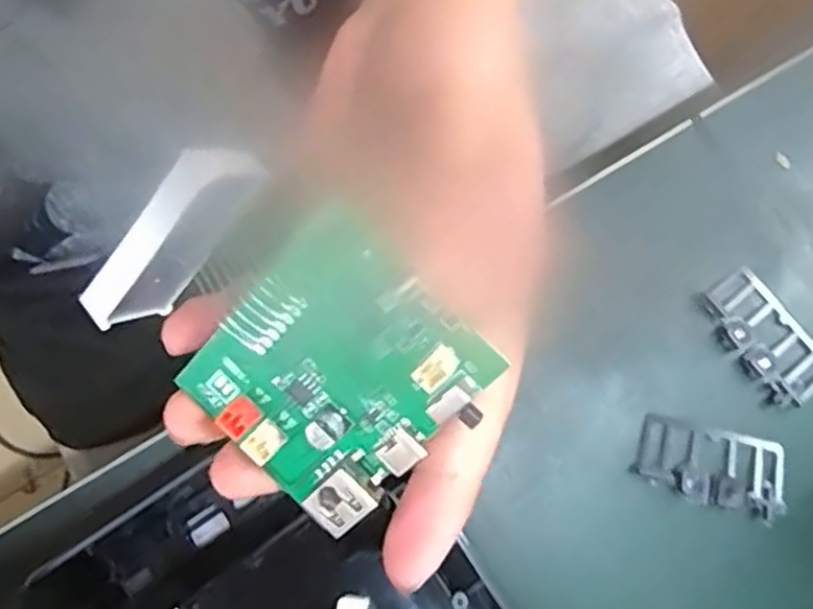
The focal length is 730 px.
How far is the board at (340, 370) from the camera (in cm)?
14.0
